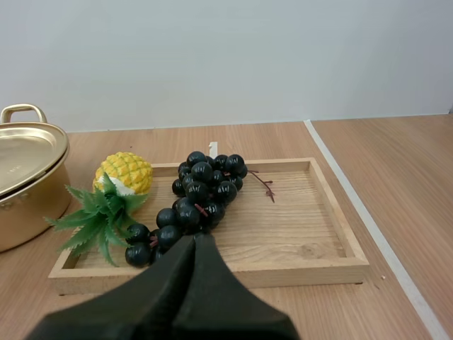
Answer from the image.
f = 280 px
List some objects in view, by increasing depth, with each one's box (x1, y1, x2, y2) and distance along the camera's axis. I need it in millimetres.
1. gold metal pot: [0, 104, 70, 251]; 252 mm
2. black grape bunch: [125, 151, 248, 268]; 252 mm
3. yellow toy pineapple: [47, 152, 153, 266]; 261 mm
4. wooden tray: [49, 158, 368, 295]; 265 mm

